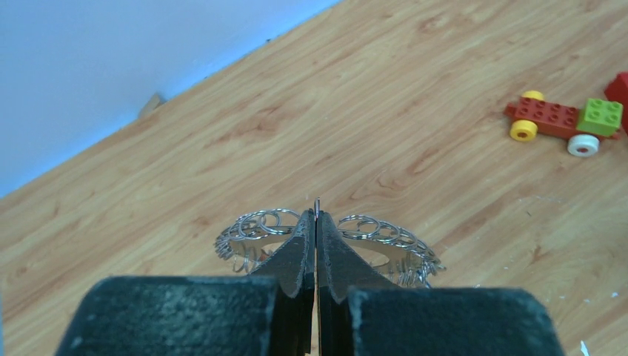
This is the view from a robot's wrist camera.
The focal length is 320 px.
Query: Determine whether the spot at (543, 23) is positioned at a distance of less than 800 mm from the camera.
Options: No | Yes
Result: Yes
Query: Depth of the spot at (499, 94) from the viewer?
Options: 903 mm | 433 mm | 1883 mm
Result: 433 mm
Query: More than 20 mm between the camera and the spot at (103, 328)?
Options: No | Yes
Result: Yes
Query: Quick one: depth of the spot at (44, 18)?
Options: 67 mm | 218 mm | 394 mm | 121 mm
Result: 394 mm
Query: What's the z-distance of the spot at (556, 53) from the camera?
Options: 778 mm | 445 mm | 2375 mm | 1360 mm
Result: 445 mm
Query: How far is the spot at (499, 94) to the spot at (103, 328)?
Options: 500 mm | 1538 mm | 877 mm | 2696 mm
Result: 500 mm
